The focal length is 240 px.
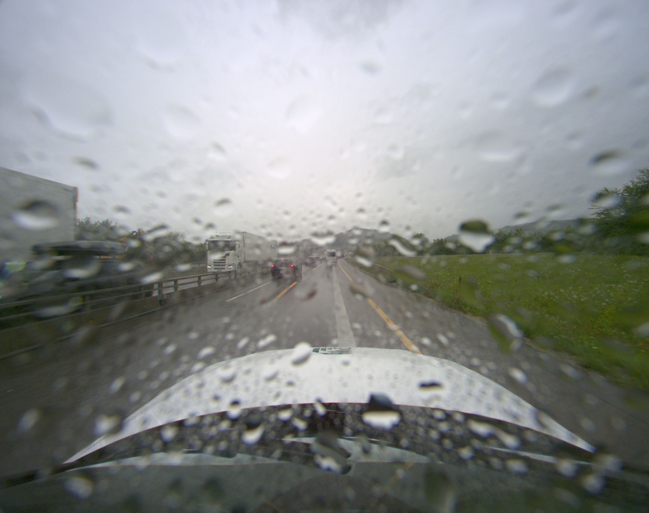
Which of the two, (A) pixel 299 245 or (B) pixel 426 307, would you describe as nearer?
(B) pixel 426 307

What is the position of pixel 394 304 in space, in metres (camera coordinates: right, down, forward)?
(2.00, 1.47, 7.37)

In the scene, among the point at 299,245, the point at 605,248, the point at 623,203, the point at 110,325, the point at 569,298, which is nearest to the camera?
the point at 110,325

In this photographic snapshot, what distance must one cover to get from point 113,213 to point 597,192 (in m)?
45.1

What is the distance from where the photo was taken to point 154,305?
7.21m

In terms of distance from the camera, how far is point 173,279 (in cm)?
823

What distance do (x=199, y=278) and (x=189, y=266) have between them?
4.64 feet

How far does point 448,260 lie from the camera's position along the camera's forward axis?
3109 centimetres

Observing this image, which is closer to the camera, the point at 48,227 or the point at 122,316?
the point at 122,316

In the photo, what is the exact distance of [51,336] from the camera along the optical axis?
447 cm

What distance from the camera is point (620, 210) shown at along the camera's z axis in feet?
86.0

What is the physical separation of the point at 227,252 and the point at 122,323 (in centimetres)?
1733

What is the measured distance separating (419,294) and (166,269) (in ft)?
29.9

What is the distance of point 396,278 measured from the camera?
14333 millimetres

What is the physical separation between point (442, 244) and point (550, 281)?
54.2 metres

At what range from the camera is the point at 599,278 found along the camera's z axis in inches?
385

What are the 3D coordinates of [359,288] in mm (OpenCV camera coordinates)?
(1335, 1471, 10739)

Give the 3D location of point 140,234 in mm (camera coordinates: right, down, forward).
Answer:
(-26647, -2874, 34269)

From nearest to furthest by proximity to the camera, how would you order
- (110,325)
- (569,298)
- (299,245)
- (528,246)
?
(110,325) < (569,298) < (299,245) < (528,246)

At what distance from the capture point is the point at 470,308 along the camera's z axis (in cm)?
670

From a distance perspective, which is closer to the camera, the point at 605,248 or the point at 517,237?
the point at 605,248

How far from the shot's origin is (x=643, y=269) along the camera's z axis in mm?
13019

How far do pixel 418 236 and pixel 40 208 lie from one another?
74.5 m
